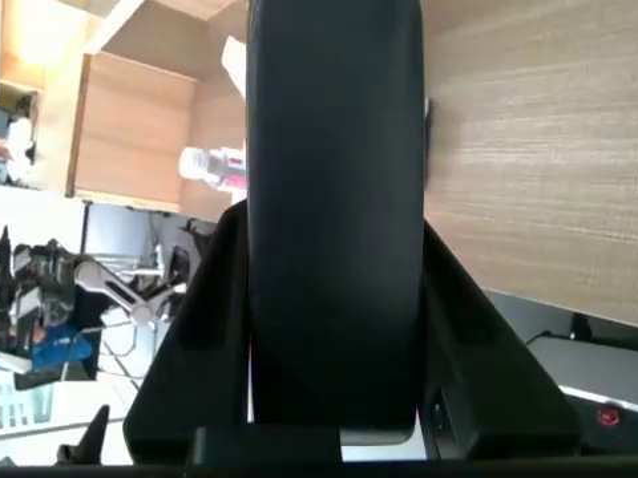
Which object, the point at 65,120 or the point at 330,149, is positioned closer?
the point at 330,149

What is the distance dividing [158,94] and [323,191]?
104.2cm

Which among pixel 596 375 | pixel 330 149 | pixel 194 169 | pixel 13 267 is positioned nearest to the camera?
pixel 330 149

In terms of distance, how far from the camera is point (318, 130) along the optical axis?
0.277 ft

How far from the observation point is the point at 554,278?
37.8 centimetres

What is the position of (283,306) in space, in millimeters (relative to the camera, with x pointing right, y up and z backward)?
(-7, -13, -88)

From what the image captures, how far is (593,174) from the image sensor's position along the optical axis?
36.4 centimetres

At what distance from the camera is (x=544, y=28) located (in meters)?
0.407

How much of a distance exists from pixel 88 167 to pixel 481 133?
85.7 cm

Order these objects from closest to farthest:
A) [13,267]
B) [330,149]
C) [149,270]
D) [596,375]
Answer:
[330,149] < [596,375] < [13,267] < [149,270]

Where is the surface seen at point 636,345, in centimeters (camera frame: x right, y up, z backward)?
(62.6, -21.3, -91.7)

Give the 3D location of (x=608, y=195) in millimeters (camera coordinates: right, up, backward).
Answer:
(223, 34, -355)

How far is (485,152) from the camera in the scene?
1.440ft

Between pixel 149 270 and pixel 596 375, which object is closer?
pixel 596 375

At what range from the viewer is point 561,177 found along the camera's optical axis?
383mm

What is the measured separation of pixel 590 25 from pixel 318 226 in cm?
40.6

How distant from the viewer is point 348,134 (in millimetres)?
85

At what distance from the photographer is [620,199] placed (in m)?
0.349

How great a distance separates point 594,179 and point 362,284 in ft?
1.144

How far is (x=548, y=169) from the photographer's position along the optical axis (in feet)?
1.283

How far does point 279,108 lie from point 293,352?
0.161 feet

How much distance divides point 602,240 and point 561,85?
0.138m

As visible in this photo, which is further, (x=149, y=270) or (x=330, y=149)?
(x=149, y=270)
